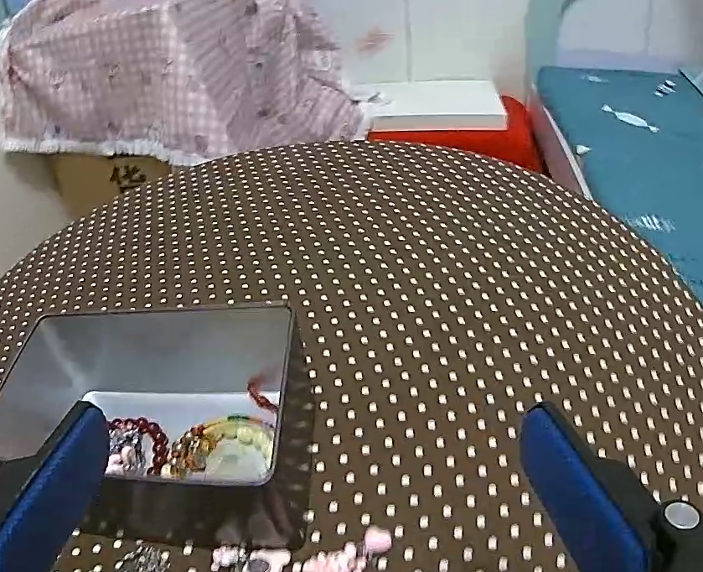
Which is at a greater distance from the camera, the surface at <180, 145> or the table at pixel <482, 304>?
the surface at <180, 145>
What's the spatial distance between the table at pixel <482, 304> and the surface at <180, 145>, in centimeters?
approx. 82.0 centimeters
Need to know if the surface at <217, 382> is further from the camera than the surface at <605, 449>.
yes
how far between the surface at <586, 9> and the surface at <458, 227>
In centimeters, please.
approx. 137.8 centimeters
Report the depth value at the surface at <586, 9>. In centimeters, please.
approx. 130.9 centimeters
